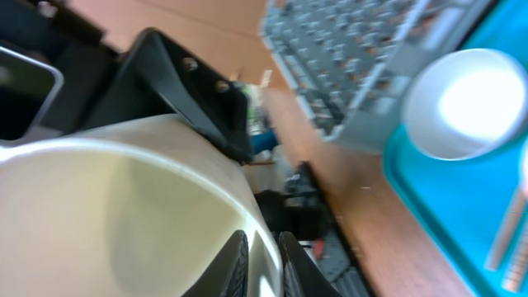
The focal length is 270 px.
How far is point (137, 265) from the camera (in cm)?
12.0
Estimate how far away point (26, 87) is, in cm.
11.8
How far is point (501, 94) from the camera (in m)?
0.281
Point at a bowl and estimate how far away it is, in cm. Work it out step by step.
Position in the image: (464, 104)
Edge pixels: (463, 51), (466, 159)
Span in the image = √((466 − 463)² + (159 − 51)²) = 108 px
Physical span ≈ 11.6 cm
Distance = focal length × physical span ÷ span in the image = 270 × 11.6 ÷ 108 = 29.0 cm
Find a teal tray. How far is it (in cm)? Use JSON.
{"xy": [455, 193], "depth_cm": 31.4}
